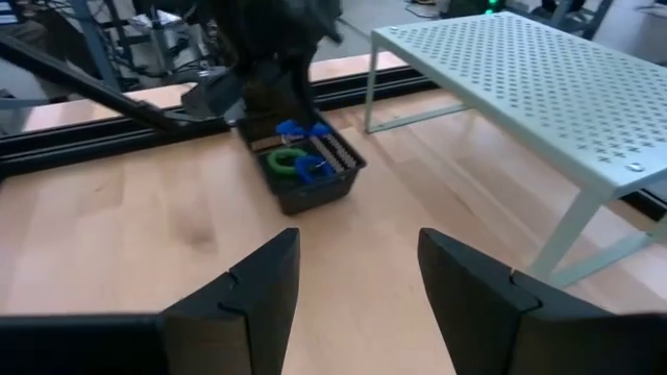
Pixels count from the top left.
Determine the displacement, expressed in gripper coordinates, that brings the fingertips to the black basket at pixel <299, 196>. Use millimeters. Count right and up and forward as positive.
[-47, -86, 248]
